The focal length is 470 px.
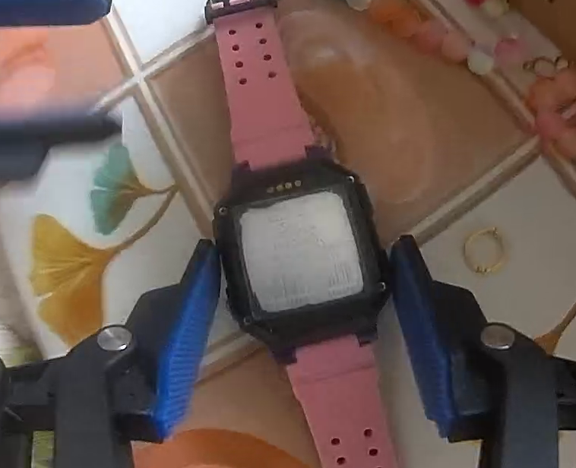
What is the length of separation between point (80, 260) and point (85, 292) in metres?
0.012

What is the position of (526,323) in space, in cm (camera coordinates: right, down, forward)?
(7.0, 3.0, 12.6)

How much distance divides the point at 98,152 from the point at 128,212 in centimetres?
2.7

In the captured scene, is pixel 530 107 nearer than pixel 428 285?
No

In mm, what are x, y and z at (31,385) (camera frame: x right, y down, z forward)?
(-49, 31, 77)

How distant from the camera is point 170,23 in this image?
16.3 centimetres

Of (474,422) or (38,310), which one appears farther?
(38,310)

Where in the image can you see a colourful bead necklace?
(454,46)

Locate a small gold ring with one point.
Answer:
[482,247]

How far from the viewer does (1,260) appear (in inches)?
6.19

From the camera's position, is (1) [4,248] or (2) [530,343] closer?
(2) [530,343]

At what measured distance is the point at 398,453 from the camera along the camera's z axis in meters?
0.130

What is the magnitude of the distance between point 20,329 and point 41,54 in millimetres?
115

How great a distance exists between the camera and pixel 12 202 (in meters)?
0.162

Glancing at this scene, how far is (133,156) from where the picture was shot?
157 millimetres

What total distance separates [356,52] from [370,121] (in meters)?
0.026

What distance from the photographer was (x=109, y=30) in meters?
0.167

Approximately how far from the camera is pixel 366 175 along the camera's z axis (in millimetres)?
142

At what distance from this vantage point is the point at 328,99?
0.485 feet
